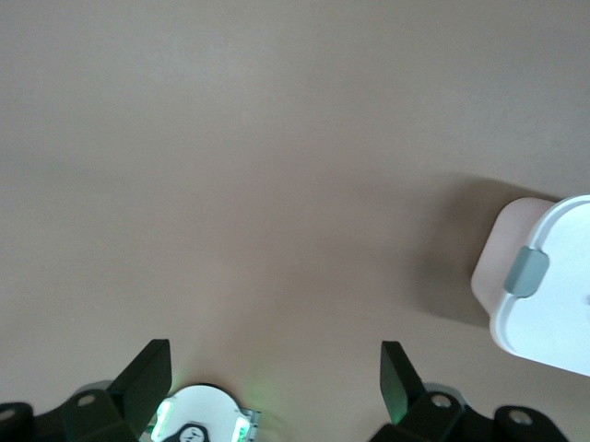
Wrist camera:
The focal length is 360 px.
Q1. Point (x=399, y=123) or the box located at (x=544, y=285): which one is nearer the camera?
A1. the box located at (x=544, y=285)

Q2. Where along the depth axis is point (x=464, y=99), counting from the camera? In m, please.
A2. about 0.551 m

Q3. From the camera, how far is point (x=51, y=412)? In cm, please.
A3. about 10.8 cm

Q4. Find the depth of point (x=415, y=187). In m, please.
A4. about 0.592 m

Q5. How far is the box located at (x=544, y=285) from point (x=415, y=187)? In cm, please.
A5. about 23.1 cm

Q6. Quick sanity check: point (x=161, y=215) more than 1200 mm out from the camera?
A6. nope

